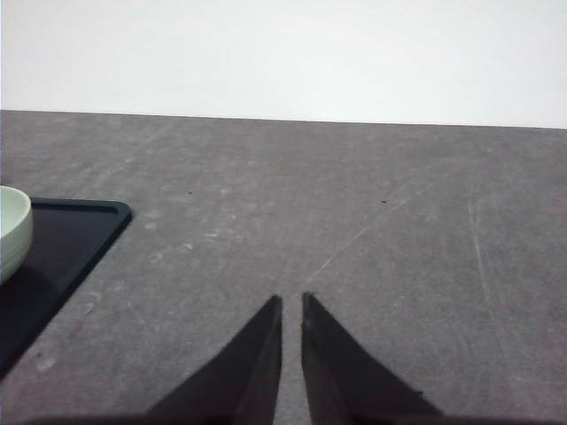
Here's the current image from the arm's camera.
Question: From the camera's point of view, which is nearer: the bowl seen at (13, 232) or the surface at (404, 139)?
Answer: Closer: the bowl seen at (13, 232)

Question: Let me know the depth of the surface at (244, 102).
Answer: 708 millimeters.

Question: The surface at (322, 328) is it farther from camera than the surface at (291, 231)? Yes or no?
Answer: No

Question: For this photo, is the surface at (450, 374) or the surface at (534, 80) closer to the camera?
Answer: Going with the surface at (450, 374).

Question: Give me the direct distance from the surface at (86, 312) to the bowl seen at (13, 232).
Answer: About 77 millimeters apart.

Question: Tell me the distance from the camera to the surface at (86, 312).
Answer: 301 millimeters.

